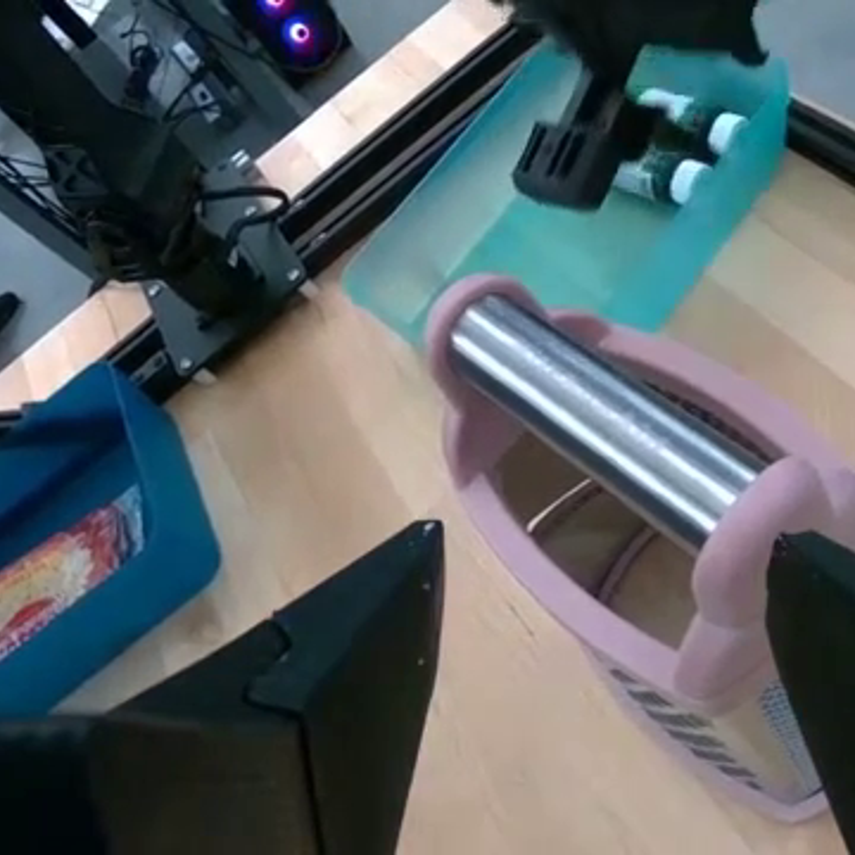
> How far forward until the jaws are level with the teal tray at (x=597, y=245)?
43.1 cm
